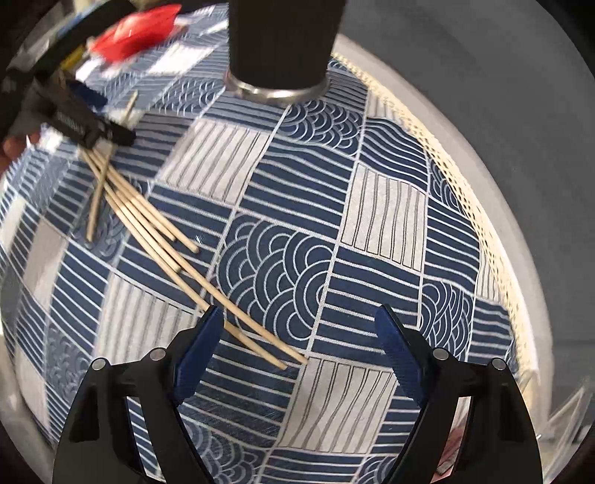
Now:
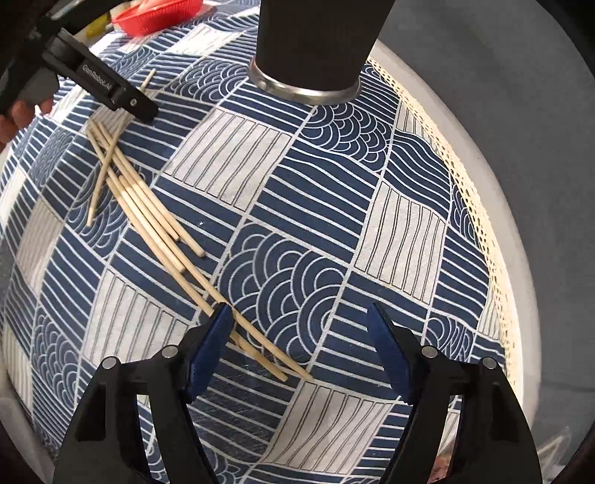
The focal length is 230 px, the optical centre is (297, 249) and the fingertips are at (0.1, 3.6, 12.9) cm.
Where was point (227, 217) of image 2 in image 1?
[219, 212]
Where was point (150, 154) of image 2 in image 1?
[142, 167]
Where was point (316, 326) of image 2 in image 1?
[312, 300]
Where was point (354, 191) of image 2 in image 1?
[333, 175]
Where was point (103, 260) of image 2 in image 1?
[109, 266]
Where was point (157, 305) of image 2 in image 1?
[163, 299]
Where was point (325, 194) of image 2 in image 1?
[306, 181]
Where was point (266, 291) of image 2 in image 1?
[261, 273]
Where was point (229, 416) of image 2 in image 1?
[239, 400]
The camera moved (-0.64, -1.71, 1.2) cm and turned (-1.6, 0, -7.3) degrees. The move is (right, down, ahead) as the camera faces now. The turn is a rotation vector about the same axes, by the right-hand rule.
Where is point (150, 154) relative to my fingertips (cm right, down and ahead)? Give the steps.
Match in image 1: (142, 167)
Lens distortion: too large to triangulate
Estimated depth ≈ 14.6 cm
Right of the camera ≈ -11.8 cm
Down from the camera ≈ -7.6 cm
Offset = (right, down, depth) − fingertips = (-11.8, -7.6, 14.6) − (0.1, 3.6, 12.9) = (-11.9, -11.2, 1.7) cm
Would the fingertips close on that exact spot? no
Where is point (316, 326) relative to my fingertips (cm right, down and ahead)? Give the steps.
Match in image 1: (312, 300)
Lens distortion: small
With the camera's turn undone = (312, 300) rotated by (1.6, 0, 7.3) degrees = (306, 295)
Shift in y = 295 − 326 = -31 px
Pixels from centre = 295 − 249 = 46 px
Depth = (focal length × move down − pixels from centre × move ahead) / shift = (230 × (-1.71) − 46 × 1.2) / (-31) = (-393.3 − 55.2) / (-31) = -448.5 / (-31) = 14.5 cm
Right of the camera ≈ 1.3 cm
Down from the camera ≈ 5.1 cm
Offset = (right, down, depth) − fingertips = (1.3, 5.1, 14.5) − (0.1, 3.6, 12.9) = (1.2, 1.5, 1.6) cm
Would the fingertips close on that exact spot? maybe
